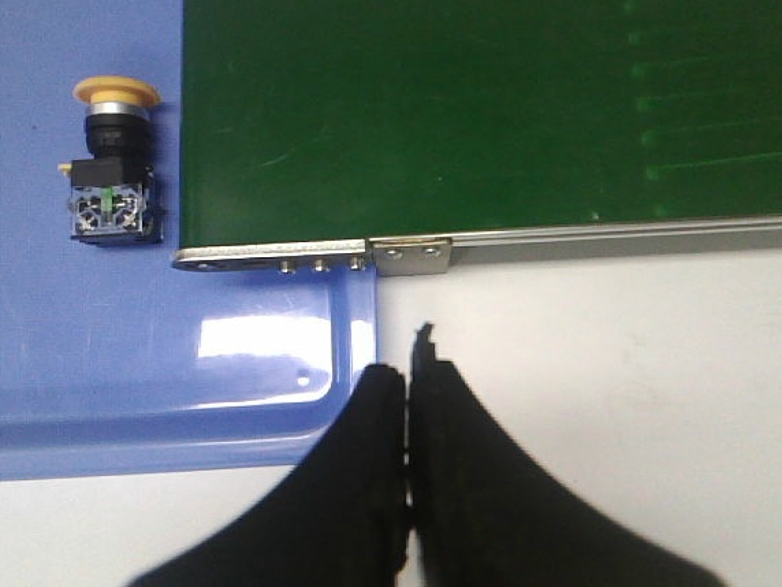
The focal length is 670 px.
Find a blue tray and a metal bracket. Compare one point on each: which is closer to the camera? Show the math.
Blue tray: pixel (115, 363), depth: about 32.5 cm
Metal bracket: pixel (395, 255), depth: about 28.0 cm
Depths: 28.0 < 32.5
Answer: metal bracket
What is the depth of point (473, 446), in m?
0.086
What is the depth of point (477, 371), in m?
0.319
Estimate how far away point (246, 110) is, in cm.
28.1
